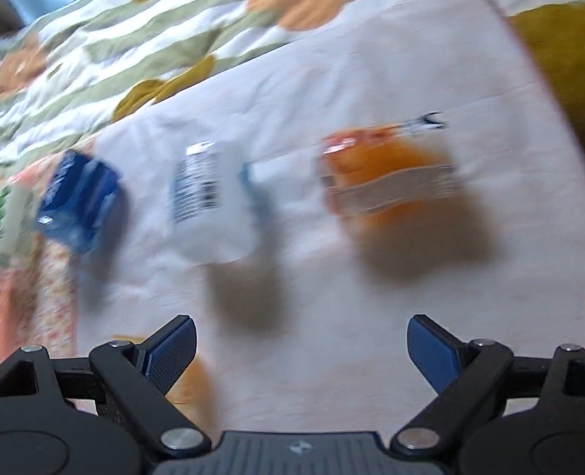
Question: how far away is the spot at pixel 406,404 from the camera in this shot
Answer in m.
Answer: Looks like 0.230 m.

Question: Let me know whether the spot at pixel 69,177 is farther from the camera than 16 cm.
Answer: Yes.

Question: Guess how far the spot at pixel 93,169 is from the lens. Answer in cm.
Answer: The spot at pixel 93,169 sits about 32.9 cm away.

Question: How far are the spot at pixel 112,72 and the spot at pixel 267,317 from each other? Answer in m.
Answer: Around 0.764 m, point to point.

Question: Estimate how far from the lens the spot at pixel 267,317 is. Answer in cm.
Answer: 28.0 cm or so.

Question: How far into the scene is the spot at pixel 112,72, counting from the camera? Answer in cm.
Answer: 78.4 cm, roughly.

